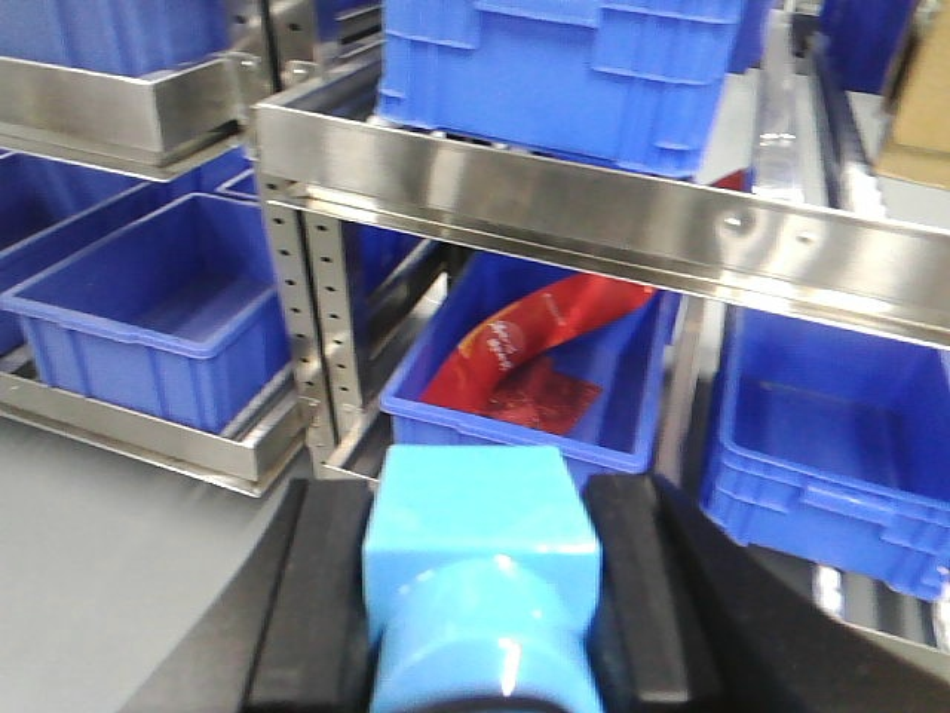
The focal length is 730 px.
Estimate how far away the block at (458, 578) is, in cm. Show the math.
True span ~ 3.0 cm
Opposite edges: (362, 578), (601, 578)
Span in pixels = 601 - 362 = 239 px
Depth = focal length * true span / span in pixels = 730 * 3.0 / 239 = 9.2 cm
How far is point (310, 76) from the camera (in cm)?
88.6
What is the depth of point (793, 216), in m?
0.627
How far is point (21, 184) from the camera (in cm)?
148.7
